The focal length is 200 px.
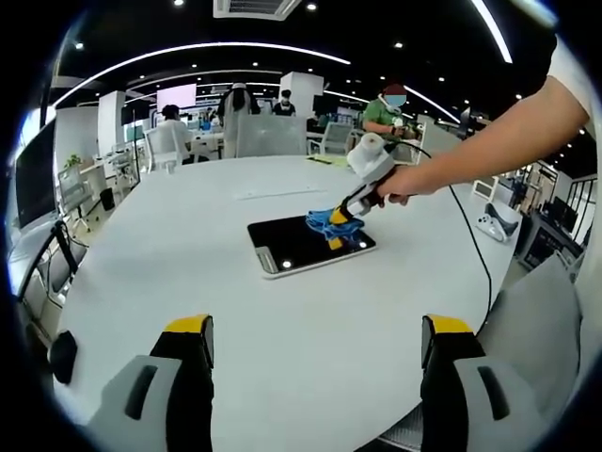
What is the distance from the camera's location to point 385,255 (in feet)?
1.247

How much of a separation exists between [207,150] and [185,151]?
20.35 inches

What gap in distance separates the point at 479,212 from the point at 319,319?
0.987 meters

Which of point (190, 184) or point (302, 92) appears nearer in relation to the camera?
point (190, 184)

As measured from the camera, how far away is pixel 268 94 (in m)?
5.372

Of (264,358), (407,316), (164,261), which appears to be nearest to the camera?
(264,358)

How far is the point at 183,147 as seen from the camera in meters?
1.717

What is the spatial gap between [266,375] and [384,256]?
11.88 inches

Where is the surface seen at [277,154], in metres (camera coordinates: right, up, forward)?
(-0.226, 0.489, 1.213)

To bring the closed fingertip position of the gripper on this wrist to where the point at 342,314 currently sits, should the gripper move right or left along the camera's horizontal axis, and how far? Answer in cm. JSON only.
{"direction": "right", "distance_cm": 4.5}

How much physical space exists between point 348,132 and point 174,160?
2281 millimetres

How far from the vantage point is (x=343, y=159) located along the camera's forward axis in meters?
1.197

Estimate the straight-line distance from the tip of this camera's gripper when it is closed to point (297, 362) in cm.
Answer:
11.8

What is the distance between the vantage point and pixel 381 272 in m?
0.334

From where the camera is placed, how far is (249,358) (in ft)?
0.606

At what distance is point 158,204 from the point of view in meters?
0.484

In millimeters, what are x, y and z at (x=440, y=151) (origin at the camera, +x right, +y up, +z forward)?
(921, 569, 1131)

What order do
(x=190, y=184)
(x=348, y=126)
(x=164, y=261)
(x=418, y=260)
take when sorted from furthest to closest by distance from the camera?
1. (x=348, y=126)
2. (x=190, y=184)
3. (x=418, y=260)
4. (x=164, y=261)

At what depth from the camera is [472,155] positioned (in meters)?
0.207

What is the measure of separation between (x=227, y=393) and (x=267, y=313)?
0.403 ft

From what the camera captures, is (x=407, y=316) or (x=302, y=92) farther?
(x=302, y=92)

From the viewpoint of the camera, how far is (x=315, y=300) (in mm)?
273

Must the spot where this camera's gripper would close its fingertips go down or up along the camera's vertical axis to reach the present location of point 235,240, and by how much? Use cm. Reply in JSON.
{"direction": "up", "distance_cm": 3.1}

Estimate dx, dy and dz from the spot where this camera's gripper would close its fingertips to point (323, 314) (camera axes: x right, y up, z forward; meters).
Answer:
(0.017, -0.063, 0.127)

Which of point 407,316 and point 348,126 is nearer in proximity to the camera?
point 407,316

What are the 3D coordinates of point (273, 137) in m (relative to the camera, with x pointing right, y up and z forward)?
(-0.249, 0.601, 1.167)

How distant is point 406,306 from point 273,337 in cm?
20.1
